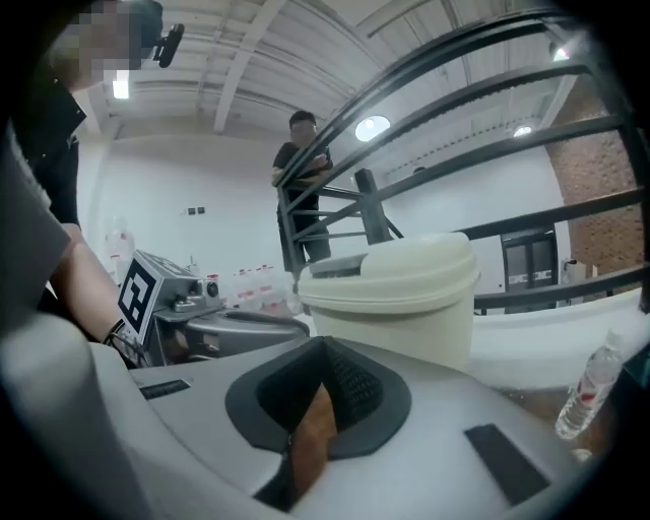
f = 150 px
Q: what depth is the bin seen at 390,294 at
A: 12cm
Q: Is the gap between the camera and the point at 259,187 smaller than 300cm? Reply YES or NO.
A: YES
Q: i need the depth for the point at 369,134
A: 194cm
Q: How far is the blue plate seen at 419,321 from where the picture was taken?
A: no blue plate in this image
